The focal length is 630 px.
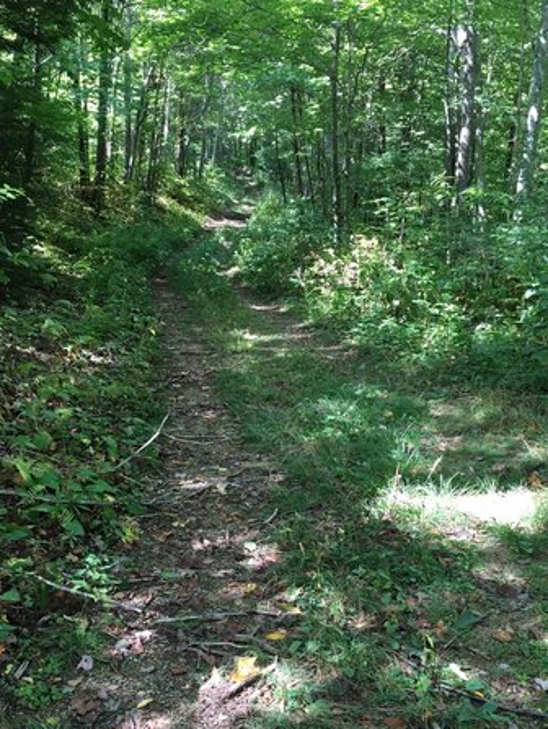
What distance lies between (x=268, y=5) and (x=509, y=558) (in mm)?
12237

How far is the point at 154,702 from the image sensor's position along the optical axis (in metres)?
3.04

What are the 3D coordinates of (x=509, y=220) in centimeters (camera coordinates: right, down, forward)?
(351, -212, 949)

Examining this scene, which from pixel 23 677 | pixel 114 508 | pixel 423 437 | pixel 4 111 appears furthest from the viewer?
pixel 4 111

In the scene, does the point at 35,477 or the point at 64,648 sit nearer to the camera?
the point at 64,648

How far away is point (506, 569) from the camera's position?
13.2 ft

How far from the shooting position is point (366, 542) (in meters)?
4.30

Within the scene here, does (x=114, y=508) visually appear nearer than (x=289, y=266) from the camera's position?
Yes

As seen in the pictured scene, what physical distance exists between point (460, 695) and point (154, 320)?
8.23 meters

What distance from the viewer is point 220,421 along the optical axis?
22.3 ft

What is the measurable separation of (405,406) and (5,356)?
13.8 ft

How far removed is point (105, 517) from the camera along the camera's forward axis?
14.6 ft

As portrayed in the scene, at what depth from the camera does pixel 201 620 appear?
11.9 ft

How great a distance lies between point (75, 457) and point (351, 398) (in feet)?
10.8

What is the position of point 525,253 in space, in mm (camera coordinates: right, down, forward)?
(3166, -1380, 7987)

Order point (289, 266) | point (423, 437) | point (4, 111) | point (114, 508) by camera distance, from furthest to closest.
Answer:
point (289, 266)
point (4, 111)
point (423, 437)
point (114, 508)

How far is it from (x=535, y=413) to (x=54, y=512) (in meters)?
4.77

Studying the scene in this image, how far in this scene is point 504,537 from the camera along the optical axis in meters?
4.35

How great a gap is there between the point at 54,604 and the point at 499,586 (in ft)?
8.96

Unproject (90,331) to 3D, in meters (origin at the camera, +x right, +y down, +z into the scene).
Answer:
(-2.39, -0.41, 8.24)

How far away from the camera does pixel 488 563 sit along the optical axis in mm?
4108

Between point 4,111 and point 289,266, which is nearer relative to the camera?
point 4,111

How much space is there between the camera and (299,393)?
739 centimetres
